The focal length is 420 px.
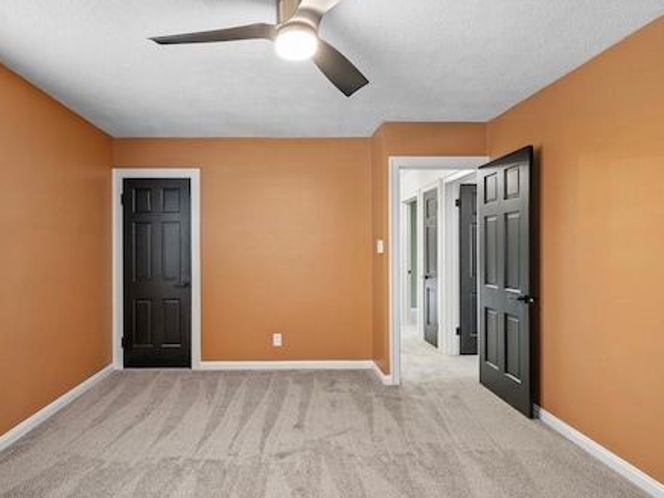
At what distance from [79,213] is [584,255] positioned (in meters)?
3.95

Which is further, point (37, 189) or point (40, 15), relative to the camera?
point (37, 189)

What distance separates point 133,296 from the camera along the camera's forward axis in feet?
14.3

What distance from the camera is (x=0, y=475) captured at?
224cm

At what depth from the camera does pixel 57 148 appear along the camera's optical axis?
10.4 ft

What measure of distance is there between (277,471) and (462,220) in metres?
3.82

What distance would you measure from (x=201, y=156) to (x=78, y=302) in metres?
1.90

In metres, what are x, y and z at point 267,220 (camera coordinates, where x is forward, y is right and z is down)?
(4.50, -0.72, -0.32)

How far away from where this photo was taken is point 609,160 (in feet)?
8.87

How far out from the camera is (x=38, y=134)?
2911 mm

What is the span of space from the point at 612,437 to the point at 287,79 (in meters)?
3.04

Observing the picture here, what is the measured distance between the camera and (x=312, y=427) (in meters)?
3.08

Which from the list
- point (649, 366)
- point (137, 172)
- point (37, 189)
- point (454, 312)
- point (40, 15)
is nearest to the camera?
point (40, 15)

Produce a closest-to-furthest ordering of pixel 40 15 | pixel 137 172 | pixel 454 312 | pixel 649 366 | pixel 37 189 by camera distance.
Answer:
pixel 40 15, pixel 649 366, pixel 37 189, pixel 137 172, pixel 454 312

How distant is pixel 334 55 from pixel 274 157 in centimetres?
254

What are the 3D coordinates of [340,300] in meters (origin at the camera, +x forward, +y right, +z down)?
(4.60, 0.06, 0.55)

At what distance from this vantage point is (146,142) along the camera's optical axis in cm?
433

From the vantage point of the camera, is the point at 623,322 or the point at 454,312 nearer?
the point at 623,322

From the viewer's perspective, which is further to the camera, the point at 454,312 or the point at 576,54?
the point at 454,312

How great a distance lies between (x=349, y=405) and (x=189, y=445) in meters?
1.34

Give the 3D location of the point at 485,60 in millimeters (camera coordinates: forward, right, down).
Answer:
(2765, 948, -1196)

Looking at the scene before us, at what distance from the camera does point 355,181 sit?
15.1 feet

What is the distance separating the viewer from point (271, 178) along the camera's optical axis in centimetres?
450
